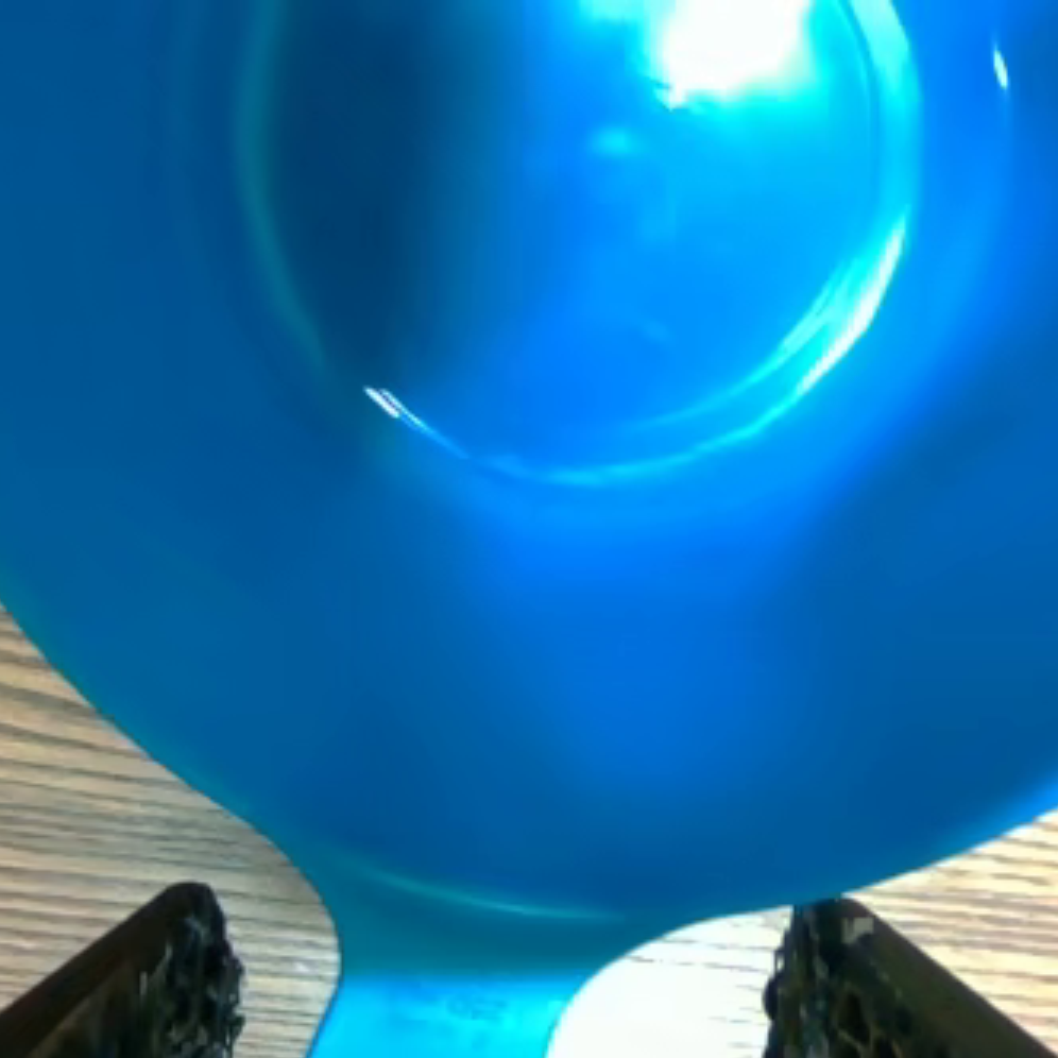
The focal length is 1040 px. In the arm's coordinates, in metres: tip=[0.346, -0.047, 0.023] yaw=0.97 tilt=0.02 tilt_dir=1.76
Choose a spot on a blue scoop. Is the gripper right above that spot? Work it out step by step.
Blue scoop: pixel (654, 425)
Spot straight below the gripper: (514, 942)
Error right in the picture ≈ 0.013 m
Error up in the picture ≈ 0.041 m
Picture right, in the arm's axes = (cos(yaw), sin(yaw)) = (cos(0.97), sin(0.97)) = (0.565, 0.825)
Picture up, in the arm's axes = (-sin(yaw), cos(yaw)) = (-0.825, 0.565)
Move = error right × picture right + error up × picture up = 0.013 × (0.565, 0.825) + 0.041 × (-0.825, 0.565) = (-0.026, 0.034) m
New position = tip + move = (0.346, -0.047) + (-0.026, 0.034) = (0.320, -0.013) m
Distance to move = √((-0.026)² + 0.034²) = 0.043 m
Lined up (within 0.02 m)? 0.043 ≥ 0.02, so no
